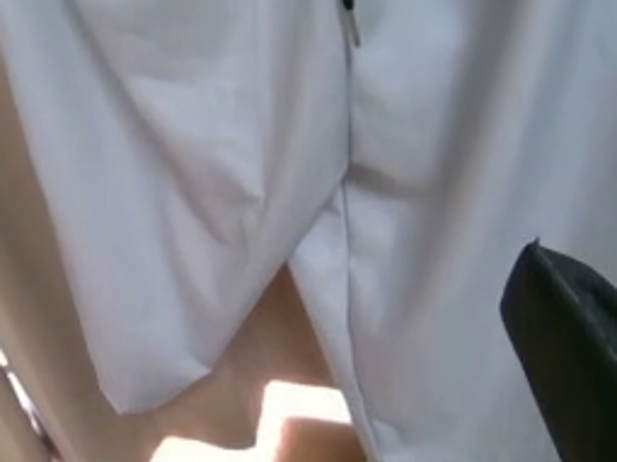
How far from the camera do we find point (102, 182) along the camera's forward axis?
43.1 centimetres

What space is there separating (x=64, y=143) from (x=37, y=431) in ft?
1.433

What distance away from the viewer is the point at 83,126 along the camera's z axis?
15.99 inches

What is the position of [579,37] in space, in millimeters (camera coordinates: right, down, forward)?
(88, -64, 292)

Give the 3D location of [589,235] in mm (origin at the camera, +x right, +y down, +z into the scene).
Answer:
(107, 3, 334)

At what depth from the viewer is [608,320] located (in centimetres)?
14.5

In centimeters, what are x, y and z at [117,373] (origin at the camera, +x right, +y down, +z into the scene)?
(-13.8, 10.2, 55.2)

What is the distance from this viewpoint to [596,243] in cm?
33.3

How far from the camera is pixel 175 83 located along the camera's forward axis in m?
0.370

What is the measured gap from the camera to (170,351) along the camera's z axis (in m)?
0.531

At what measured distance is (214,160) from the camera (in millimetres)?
393

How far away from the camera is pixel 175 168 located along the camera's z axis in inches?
16.19

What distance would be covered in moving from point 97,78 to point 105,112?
0.020 m

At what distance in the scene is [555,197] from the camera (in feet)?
1.096
